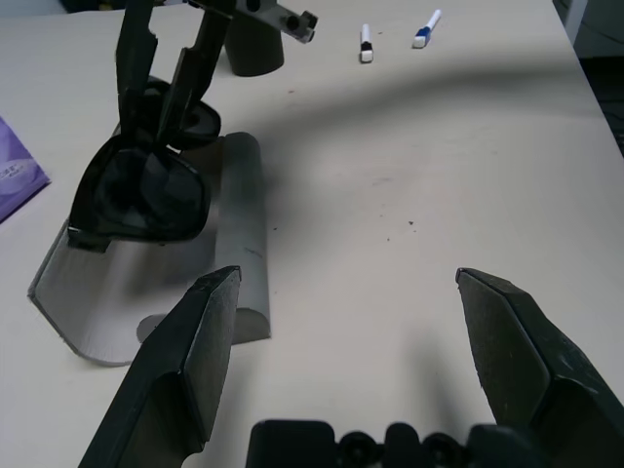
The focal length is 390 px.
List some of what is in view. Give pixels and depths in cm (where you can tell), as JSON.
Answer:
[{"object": "open grey glasses case", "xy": [167, 293]}, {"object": "sunglasses", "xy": [147, 190], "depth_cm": 17.1}]

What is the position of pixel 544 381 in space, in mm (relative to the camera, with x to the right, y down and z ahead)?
(45, 28, 73)

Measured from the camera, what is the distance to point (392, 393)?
0.483 feet

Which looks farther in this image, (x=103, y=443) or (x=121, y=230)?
(x=121, y=230)

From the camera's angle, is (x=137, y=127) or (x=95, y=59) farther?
(x=95, y=59)

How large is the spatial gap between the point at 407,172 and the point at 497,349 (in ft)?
0.56

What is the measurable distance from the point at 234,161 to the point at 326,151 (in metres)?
0.07

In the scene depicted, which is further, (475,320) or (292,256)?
(292,256)

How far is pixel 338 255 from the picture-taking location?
20.4 centimetres

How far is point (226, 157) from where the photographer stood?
0.25m

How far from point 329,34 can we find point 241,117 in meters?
0.22

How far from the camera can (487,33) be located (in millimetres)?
407

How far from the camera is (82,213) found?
0.530ft

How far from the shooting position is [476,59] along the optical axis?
1.186 feet

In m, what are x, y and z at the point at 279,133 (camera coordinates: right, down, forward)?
(-0.027, -0.083, 0.313)

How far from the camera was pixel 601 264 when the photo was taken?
17.5 cm

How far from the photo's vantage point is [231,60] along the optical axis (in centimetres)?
41.2
